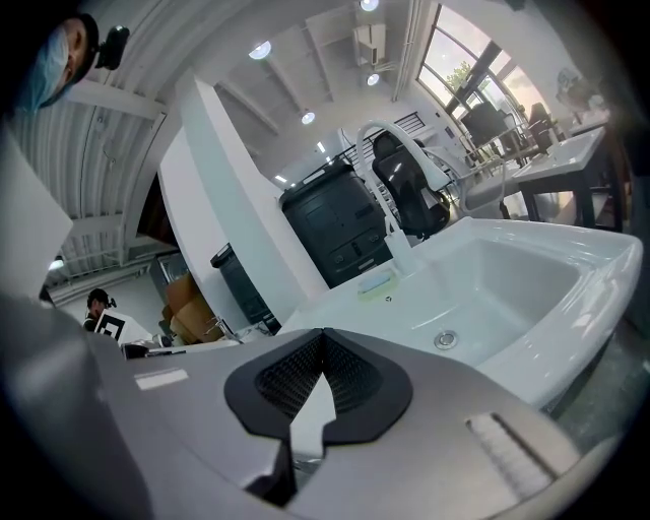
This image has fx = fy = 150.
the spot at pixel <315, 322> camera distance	46.0 centimetres
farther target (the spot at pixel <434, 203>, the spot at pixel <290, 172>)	the spot at pixel <290, 172>
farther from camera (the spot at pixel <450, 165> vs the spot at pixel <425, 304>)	the spot at pixel <450, 165>
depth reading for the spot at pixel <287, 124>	427.6 centimetres
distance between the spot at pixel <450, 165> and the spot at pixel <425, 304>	98.4 centimetres
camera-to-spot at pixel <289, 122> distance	423.0 centimetres
